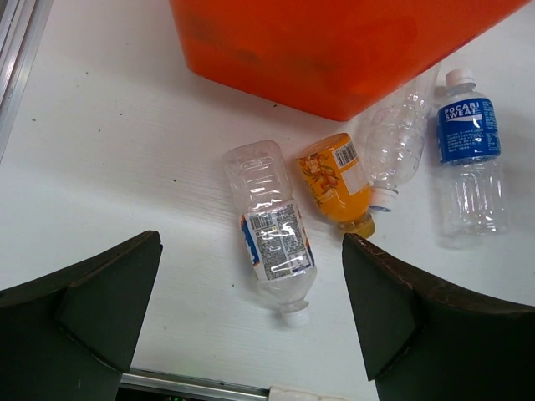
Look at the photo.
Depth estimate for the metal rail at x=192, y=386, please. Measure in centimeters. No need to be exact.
~36 centimeters

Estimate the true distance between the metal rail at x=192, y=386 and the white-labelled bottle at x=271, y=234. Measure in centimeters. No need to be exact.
~20 centimeters

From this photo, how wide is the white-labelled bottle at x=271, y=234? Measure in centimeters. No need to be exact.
~6 centimeters

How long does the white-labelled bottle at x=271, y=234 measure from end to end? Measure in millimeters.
~188 millimeters

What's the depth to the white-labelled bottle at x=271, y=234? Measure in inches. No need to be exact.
~13 inches

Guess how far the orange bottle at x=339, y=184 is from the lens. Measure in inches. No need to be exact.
~13 inches

